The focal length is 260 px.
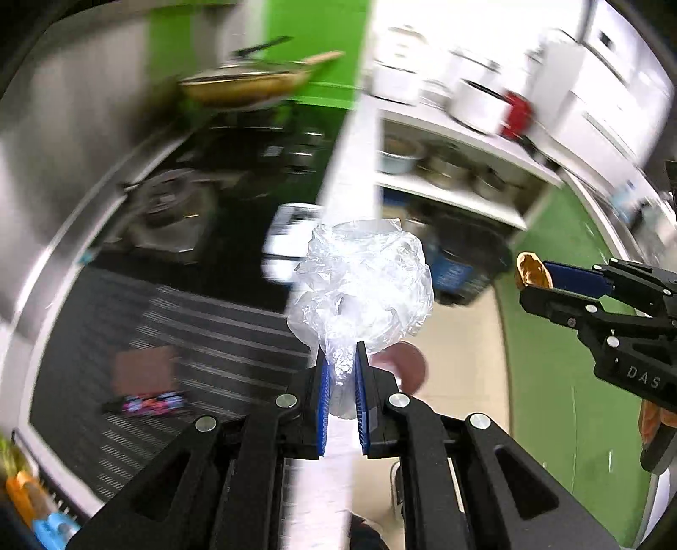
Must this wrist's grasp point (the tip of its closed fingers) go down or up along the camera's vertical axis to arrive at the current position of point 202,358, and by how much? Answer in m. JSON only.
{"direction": "down", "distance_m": 0.044}

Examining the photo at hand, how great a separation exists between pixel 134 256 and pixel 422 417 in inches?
16.58

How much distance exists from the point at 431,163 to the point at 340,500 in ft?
4.155

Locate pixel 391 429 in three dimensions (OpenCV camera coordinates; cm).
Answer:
(1.5, 4.3, 6.9)

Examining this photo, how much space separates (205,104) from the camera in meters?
0.434

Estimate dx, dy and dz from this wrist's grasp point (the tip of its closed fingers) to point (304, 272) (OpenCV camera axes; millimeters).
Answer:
(-19, -42, 3)

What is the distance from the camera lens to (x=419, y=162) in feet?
3.700

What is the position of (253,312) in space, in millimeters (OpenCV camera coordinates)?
(-101, 29, 289)

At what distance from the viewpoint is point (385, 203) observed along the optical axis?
1.244 metres

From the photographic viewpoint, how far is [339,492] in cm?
19.4

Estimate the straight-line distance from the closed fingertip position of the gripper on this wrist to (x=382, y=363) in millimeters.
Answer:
882

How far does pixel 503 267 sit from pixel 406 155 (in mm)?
668

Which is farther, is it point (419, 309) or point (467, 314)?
point (467, 314)

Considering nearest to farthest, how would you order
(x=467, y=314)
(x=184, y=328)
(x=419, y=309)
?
1. (x=419, y=309)
2. (x=184, y=328)
3. (x=467, y=314)

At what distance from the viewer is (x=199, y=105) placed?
17.50 inches

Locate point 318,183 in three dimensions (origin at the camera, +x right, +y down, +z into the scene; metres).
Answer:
(-0.040, -0.181, 0.431)

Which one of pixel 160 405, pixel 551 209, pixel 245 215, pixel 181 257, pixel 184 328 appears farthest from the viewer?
pixel 551 209

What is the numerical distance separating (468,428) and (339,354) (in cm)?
6.3

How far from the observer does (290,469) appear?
0.202 metres

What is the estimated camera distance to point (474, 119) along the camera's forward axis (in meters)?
0.770

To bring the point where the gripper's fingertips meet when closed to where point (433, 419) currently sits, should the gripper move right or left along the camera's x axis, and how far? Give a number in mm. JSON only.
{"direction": "right", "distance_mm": 28}

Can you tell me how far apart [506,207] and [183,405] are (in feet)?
4.985

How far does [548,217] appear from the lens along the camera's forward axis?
0.924m

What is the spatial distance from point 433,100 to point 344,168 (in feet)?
2.974

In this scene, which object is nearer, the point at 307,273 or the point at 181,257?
the point at 307,273

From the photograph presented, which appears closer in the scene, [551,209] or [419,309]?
[419,309]

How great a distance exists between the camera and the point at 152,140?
0.425 m
